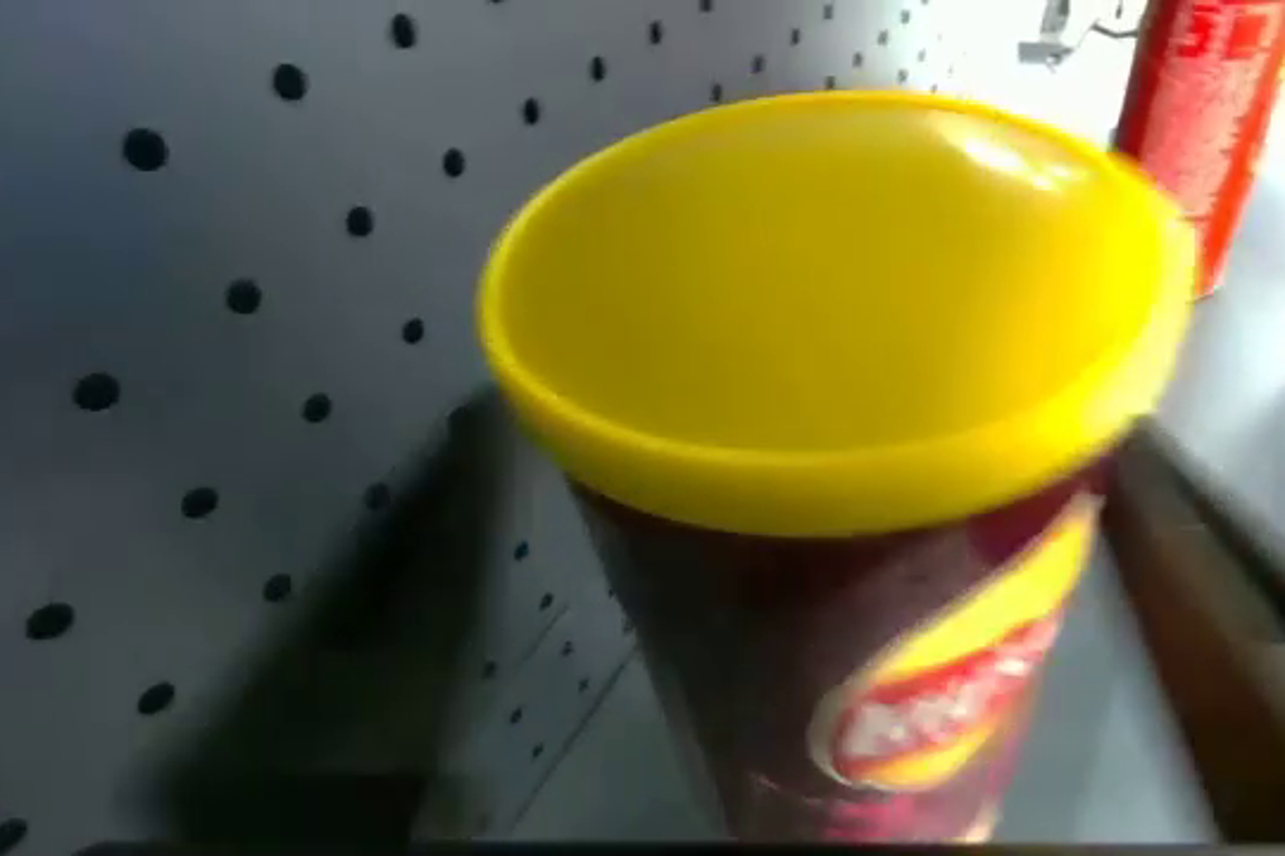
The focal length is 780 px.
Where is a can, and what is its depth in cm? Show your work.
Pixel: (1217, 43)
Edges: (1125, 108), (1259, 150)
Size in pixels = √((1259 - 1125)² + (150 - 108)²) = 140 px
Physical size ≈ 5.8 cm
Distance from the camera = focal length × physical size / size in pixels = 780 × 5.8 / 140 = 32.3 cm
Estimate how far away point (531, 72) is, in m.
0.17
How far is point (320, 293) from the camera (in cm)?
13.8
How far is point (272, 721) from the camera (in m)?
0.07
